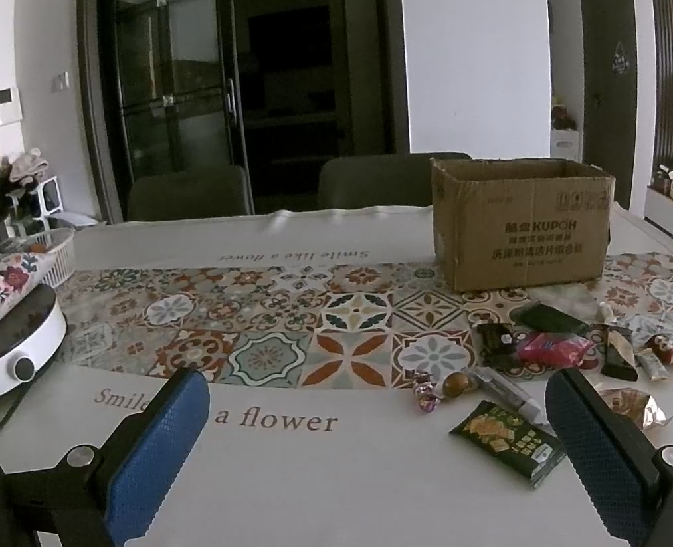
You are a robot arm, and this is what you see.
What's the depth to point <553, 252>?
roughly 48.6cm

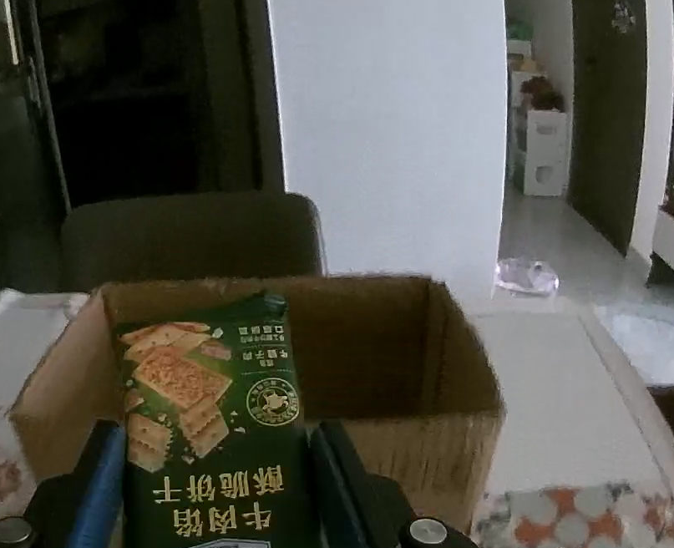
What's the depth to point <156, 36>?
roughly 136.9cm

